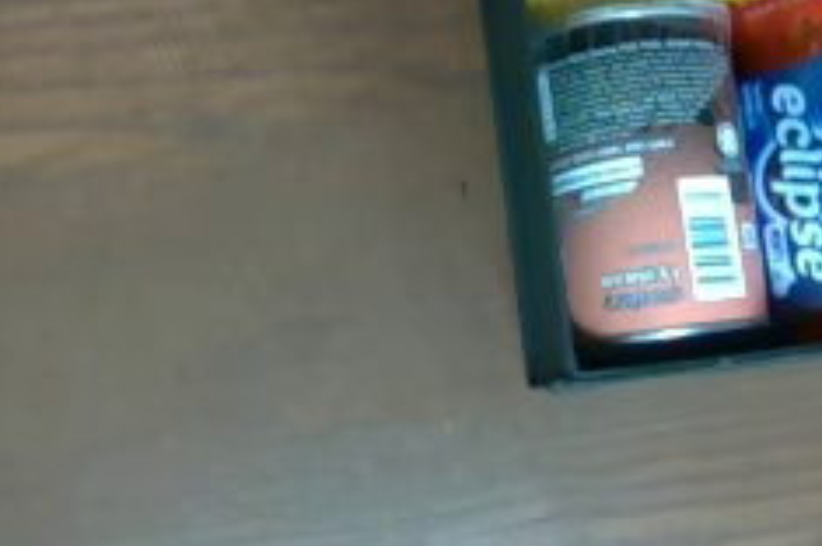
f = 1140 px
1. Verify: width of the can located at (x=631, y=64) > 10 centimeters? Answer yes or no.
No
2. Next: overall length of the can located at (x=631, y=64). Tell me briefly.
It's 10.1 centimeters long.
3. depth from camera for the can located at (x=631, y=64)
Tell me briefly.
33.8 centimeters or so.
